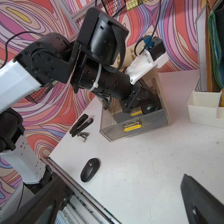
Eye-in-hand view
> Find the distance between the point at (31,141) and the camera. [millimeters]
777 millimeters
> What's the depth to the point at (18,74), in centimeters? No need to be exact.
23 centimeters
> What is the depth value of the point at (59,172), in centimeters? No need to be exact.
65 centimeters
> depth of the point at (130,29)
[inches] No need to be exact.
28 inches
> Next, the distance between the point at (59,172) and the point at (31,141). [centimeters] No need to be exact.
27 centimeters
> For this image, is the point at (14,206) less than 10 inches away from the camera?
no
